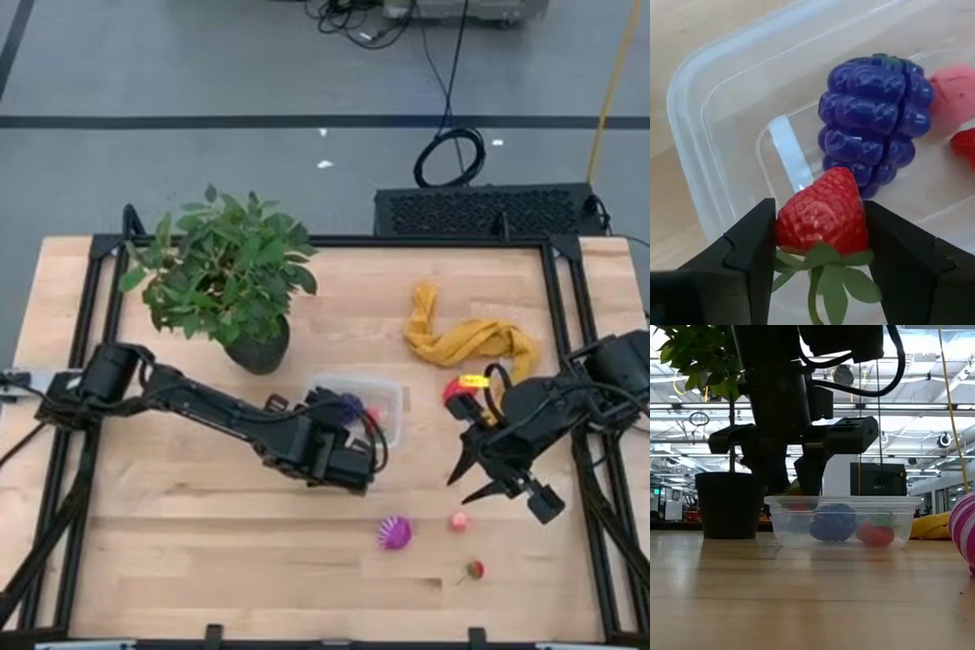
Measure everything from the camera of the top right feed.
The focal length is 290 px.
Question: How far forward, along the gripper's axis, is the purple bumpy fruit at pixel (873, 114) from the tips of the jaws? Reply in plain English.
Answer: Along the tool axis, the purple bumpy fruit at pixel (873, 114) sits beyond the tool tip by 1.8 centimetres.

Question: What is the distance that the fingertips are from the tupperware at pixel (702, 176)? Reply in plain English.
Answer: The tupperware at pixel (702, 176) is located 8.4 centimetres from the end effector's fingertips.

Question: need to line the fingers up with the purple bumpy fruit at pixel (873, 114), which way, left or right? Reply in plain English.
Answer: With the gripper as reference, the purple bumpy fruit at pixel (873, 114) sits to the right.

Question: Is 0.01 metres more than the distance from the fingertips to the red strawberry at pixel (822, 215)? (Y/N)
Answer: N.

